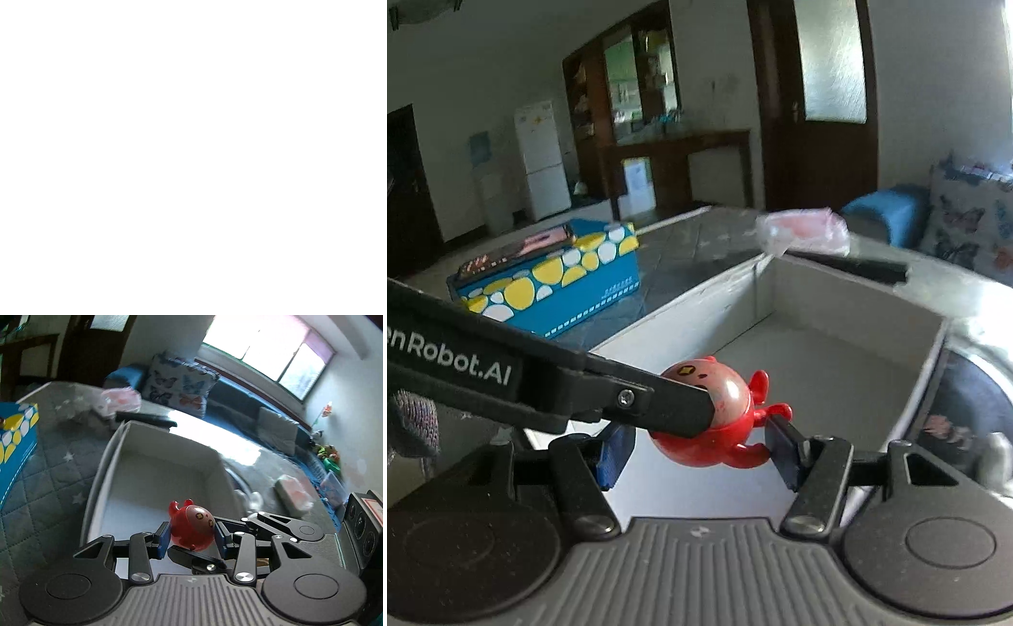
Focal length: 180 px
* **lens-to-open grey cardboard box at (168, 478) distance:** 0.3 meters.
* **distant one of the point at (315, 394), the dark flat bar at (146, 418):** The point at (315, 394).
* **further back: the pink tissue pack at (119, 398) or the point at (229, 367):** The point at (229, 367).
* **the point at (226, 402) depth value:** 1.8 meters.
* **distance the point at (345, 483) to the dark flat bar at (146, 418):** 2.4 meters.
